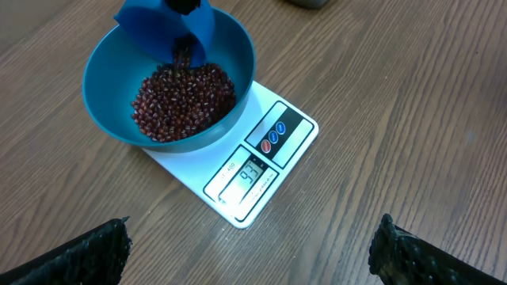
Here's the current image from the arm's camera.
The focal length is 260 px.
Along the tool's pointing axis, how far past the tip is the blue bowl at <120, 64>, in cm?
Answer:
22.3 cm
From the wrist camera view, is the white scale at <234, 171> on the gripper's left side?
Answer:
yes
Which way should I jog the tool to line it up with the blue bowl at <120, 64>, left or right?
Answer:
left
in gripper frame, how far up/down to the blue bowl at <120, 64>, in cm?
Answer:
2.6 cm up
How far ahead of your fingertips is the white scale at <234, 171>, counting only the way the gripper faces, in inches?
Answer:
6.8 in
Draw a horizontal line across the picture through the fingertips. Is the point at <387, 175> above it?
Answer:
yes
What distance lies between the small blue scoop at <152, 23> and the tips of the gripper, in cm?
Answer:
25.0 cm
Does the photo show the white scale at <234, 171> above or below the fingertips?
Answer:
above
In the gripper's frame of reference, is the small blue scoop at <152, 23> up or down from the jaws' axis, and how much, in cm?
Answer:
6.7 cm up
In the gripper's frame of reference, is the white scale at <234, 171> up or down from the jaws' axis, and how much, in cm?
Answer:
8.1 cm down
